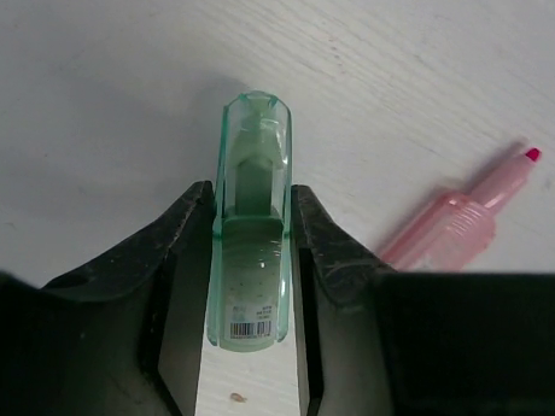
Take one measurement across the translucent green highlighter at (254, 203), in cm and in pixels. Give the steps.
Actual size ≈ 8.5 cm
Opposite edges: (245, 352), (261, 91)
Size in pixels = √((261 - 245)² + (352 - 91)²) = 261 px
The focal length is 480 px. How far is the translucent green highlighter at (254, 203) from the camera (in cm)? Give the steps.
Distance from the camera = focal length · actual size / size in pixels = 480 · 8.5 / 261 = 15.6 cm
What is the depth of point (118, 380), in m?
0.062
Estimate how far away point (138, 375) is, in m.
0.066
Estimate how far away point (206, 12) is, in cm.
14.7
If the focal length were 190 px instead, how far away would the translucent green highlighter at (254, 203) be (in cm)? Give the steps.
Distance from the camera = focal length · actual size / size in pixels = 190 · 8.5 / 261 = 6.2 cm
